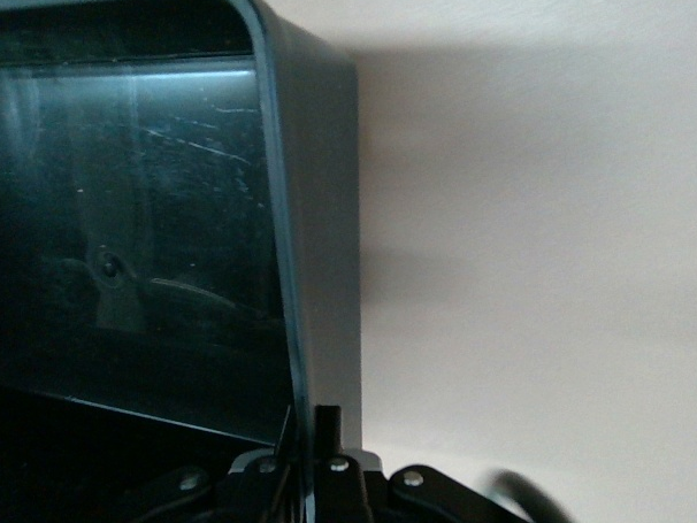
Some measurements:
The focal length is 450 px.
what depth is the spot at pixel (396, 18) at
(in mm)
192 millimetres
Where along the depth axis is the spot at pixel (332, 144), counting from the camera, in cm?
13.9 centimetres
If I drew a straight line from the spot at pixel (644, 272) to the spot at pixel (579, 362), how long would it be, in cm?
6.2 centimetres
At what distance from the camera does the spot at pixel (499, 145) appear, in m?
0.207 metres
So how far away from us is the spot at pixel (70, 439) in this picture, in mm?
266 millimetres
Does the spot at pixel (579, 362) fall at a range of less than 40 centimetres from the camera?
yes
